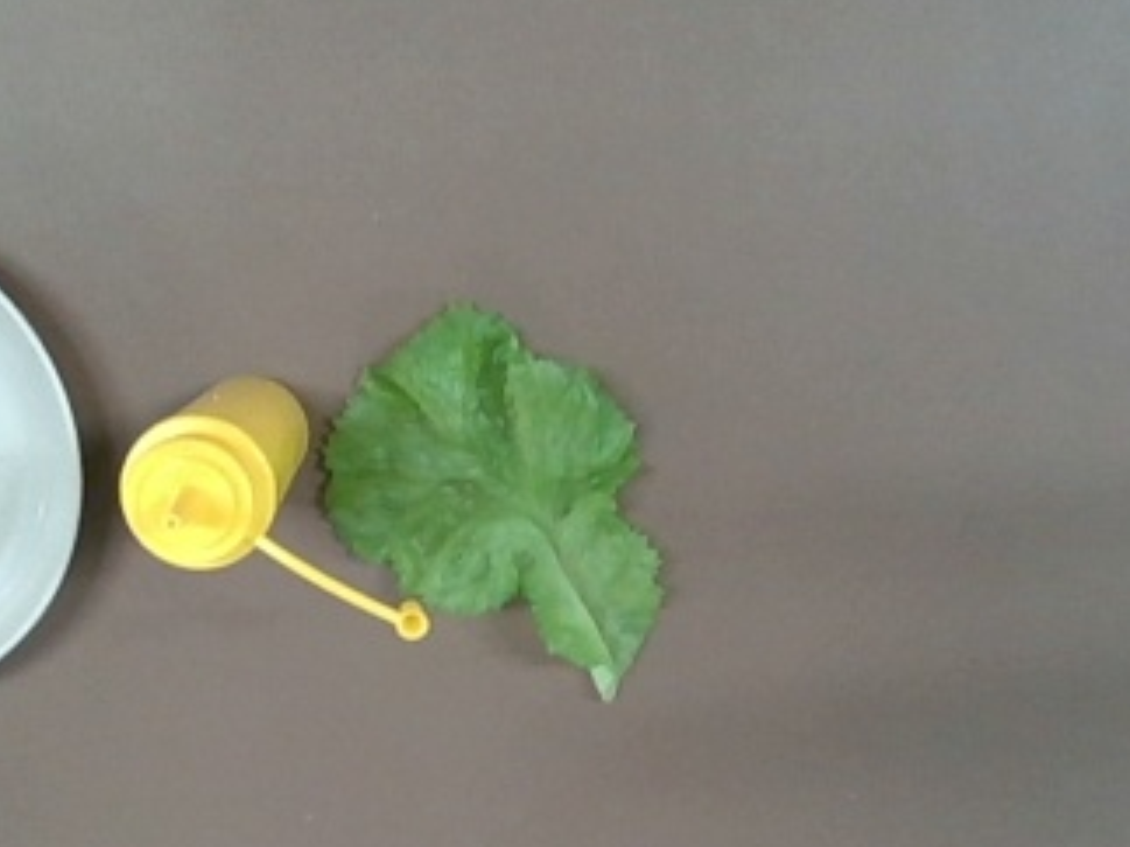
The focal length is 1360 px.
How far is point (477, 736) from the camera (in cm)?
58.1
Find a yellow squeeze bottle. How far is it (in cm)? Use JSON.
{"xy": [204, 477], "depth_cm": 39.9}
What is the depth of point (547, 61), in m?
0.506
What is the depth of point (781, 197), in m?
0.519
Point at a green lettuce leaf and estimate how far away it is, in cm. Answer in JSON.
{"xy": [477, 453], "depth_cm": 53.5}
